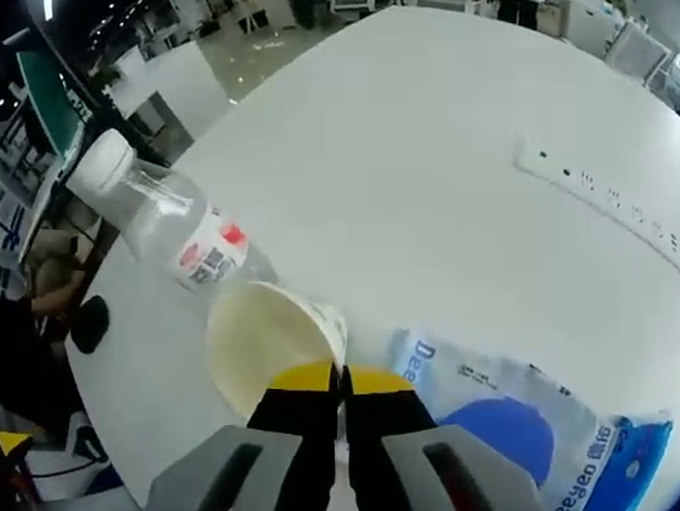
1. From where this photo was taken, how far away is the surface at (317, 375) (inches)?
3.9
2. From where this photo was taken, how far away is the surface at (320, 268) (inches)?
8.9
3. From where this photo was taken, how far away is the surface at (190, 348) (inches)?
8.6
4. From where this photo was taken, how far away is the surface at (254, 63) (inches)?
91.9
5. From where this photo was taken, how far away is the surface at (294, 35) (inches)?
100.2
